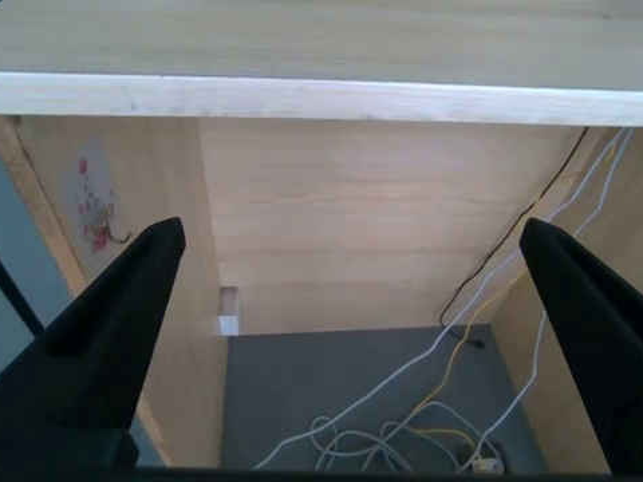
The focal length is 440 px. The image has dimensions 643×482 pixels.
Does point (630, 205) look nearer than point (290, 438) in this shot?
Yes

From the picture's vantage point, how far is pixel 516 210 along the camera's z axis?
94.2 centimetres

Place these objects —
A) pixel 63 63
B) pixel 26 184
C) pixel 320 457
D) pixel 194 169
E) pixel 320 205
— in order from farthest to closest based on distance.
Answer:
pixel 320 457 > pixel 320 205 > pixel 194 169 > pixel 26 184 > pixel 63 63

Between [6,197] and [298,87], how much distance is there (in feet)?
5.677

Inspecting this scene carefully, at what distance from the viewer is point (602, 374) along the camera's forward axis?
95 mm

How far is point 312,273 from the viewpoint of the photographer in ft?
3.338

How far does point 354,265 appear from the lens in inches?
39.94

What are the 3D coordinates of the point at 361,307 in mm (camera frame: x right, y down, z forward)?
(101, 173, 1128)

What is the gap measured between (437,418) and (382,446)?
0.156 metres

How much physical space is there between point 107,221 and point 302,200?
21.37 inches

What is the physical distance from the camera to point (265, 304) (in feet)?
3.533

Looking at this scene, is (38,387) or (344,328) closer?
(38,387)

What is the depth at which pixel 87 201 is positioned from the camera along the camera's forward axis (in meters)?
0.300

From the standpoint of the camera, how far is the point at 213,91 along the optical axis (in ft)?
0.646

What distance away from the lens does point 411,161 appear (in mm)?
822

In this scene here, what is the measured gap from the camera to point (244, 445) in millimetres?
989

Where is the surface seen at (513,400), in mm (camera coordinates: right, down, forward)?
(484, 405, 1099)

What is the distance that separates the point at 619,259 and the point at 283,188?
24.95 inches

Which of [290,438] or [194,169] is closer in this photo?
[194,169]

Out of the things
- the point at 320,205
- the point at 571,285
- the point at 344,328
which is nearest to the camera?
the point at 571,285

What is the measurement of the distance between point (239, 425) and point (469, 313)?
0.660 metres

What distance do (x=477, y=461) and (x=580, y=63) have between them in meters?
1.012

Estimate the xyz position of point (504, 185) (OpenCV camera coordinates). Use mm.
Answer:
(368, -110, 889)
